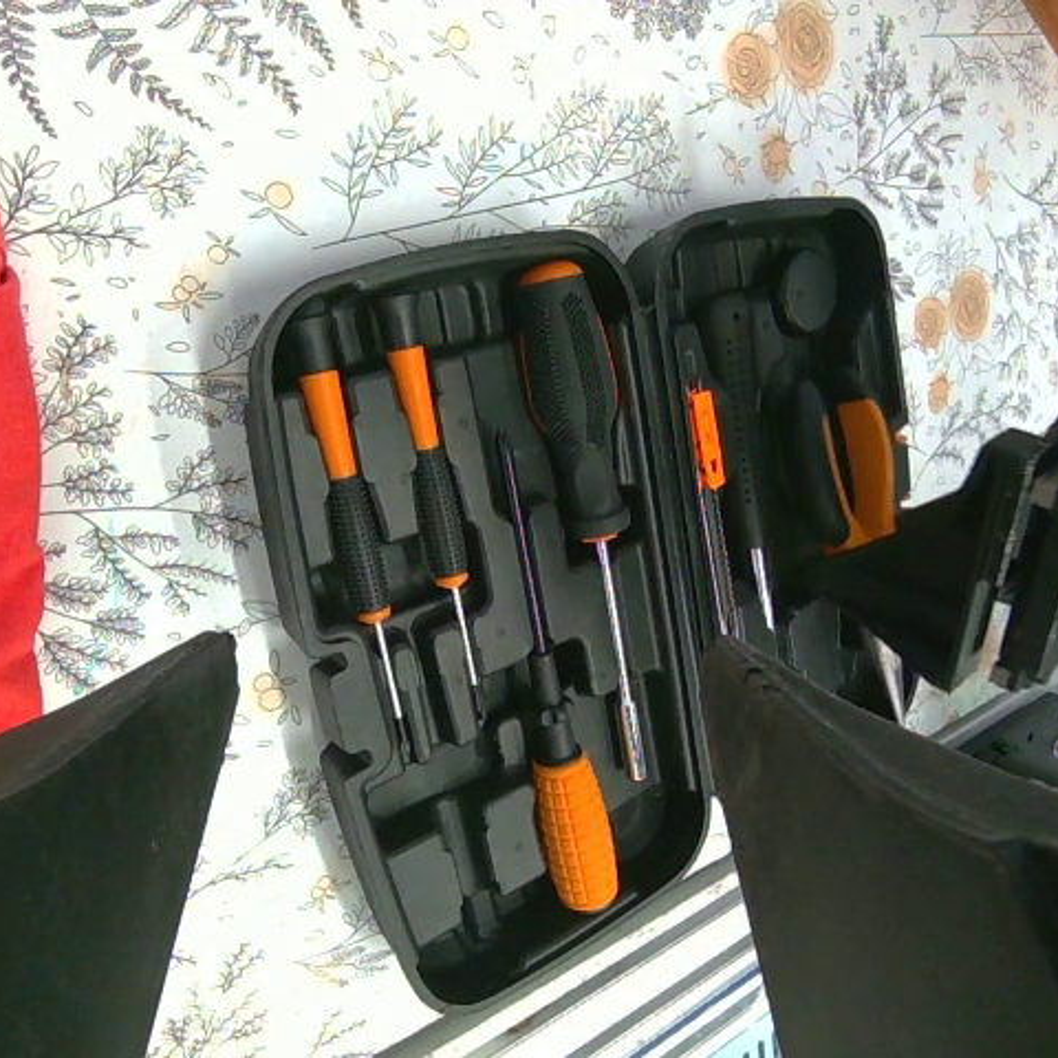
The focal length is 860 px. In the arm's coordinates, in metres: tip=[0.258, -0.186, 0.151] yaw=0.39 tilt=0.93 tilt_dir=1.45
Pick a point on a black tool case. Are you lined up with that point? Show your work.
Black tool case: pixel (439, 827)
Going straight down, the gripper lands at: (223, 562)
Offset right in the picture ≈ 0.064 m
Offset up in the picture ≈ -0.092 m
Picture right, in the arm's axes = (cos(yaw), sin(yaw)) = (cos(0.39), sin(0.39)) = (0.925, 0.380)
Picture up, in the arm's axes = (-sin(yaw), cos(yaw)) = (-0.380, 0.925)
Move = offset right × picture right + offset up × picture up = 0.064 × (0.925, 0.380) + (-0.092) × (-0.380, 0.925) = (0.094, -0.061) m
New position = tip + move = (0.258, -0.186) + (0.094, -0.061) = (0.352, -0.247) m
Distance to move = √(0.094² + (-0.061)²) = 0.112 m
Lined up (within 0.02 m)? 0.112 ≥ 0.02, so no
